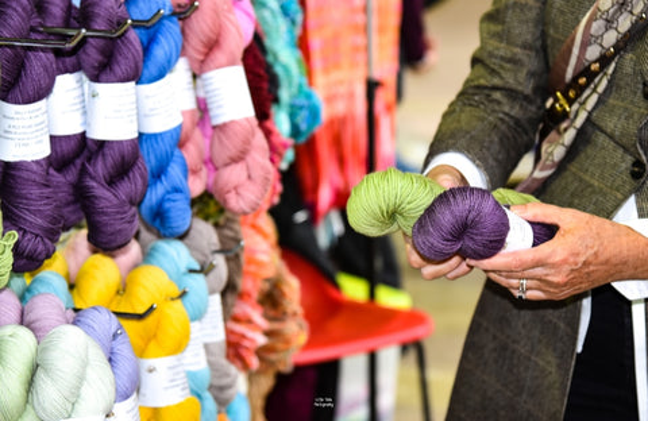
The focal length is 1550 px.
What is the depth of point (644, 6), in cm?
170.1
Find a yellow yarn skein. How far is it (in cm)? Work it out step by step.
Location: (96, 282)
Edge pixels: (80, 308), (111, 258)
Span in pixels = √((111 - 80)² + (308 - 258)²) = 59 px
Actual span ≈ 6.5 cm
Distance = focal length × actual span / span in pixels = 1550 × 6.5 / 59 = 170.8 cm
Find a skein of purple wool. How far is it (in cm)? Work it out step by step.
Location: (467, 226)
Edge pixels: (412, 228), (552, 226)
Span in pixels = √((552 - 412)² + (228 - 226)²) = 140 px
Actual span ≈ 14.6 cm
Distance = focal length × actual span / span in pixels = 1550 × 14.6 / 140 = 161.6 cm
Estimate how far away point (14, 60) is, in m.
1.563
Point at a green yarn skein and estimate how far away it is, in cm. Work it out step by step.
Location: (402, 201)
Edge pixels: (347, 205), (536, 199)
Span in pixels = √((536 - 347)² + (205 - 199)²) = 189 px
Actual span ≈ 20.2 cm
Distance = focal length × actual span / span in pixels = 1550 × 20.2 / 189 = 165.7 cm
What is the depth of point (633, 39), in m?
1.716
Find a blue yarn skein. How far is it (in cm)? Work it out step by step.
Location: (49, 286)
Edge pixels: (27, 286), (69, 290)
Span in pixels = √((69 - 27)² + (290 - 286)²) = 42 px
Actual span ≈ 4.5 cm
Distance = focal length × actual span / span in pixels = 1550 × 4.5 / 42 = 166.1 cm
